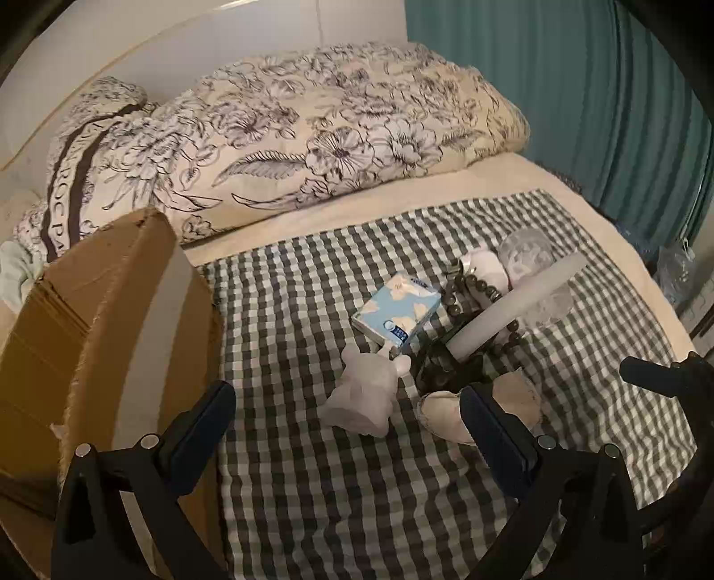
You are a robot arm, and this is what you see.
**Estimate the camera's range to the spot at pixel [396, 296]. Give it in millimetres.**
Approx. 251 millimetres

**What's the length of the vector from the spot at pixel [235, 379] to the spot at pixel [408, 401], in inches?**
Approx. 6.1 inches

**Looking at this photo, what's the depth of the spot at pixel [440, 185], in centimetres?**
Approx. 40.6 centimetres

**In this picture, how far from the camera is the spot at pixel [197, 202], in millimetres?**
Approx. 328 millimetres

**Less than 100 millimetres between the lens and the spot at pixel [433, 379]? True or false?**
False

